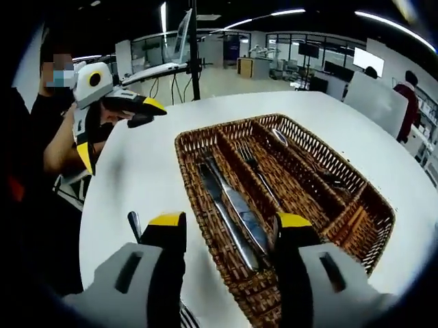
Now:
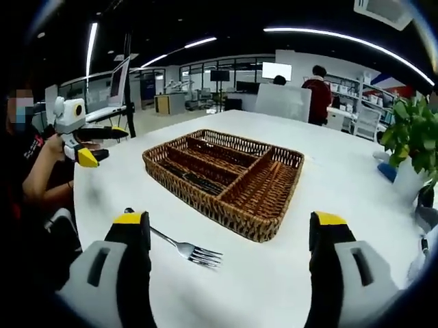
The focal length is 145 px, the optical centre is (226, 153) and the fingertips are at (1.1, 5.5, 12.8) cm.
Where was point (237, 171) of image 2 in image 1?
[305, 210]
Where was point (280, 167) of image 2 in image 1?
[361, 220]
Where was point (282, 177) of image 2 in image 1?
[356, 240]
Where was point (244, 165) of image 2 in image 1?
[321, 201]
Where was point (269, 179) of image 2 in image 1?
[341, 240]
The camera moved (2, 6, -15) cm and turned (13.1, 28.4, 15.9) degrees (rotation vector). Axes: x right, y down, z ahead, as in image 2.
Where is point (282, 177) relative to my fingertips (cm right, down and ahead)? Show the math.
Match in image 1: (356, 240)
Lens distortion: too large to triangulate
Depth ≈ 32.6 cm
Right of the camera ≈ 13.4 cm
Down from the camera ≈ 5.8 cm
From the fingertips = (right, down, depth) - fingertips = (13.4, 5.8, 32.6) - (1.1, 5.5, 12.8) = (12.3, 0.3, 19.8) cm
Between the fingers? no
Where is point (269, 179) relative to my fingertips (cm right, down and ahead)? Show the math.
Match in image 1: (341, 240)
Lens distortion: too large to triangulate
Depth ≈ 31.7 cm
Right of the camera ≈ 10.0 cm
Down from the camera ≈ 6.0 cm
From the fingertips = (right, down, depth) - fingertips = (10.0, 6.0, 31.7) - (1.1, 5.5, 12.8) = (8.9, 0.5, 18.9) cm
Between the fingers? no
